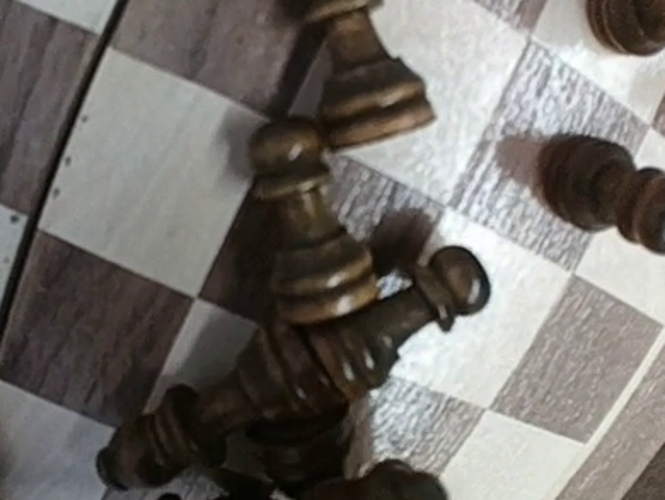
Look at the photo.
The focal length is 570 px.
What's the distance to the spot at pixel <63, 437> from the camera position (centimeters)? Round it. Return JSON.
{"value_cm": 9}

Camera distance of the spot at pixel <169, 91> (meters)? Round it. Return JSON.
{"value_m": 0.08}

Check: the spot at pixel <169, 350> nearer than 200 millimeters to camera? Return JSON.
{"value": true}

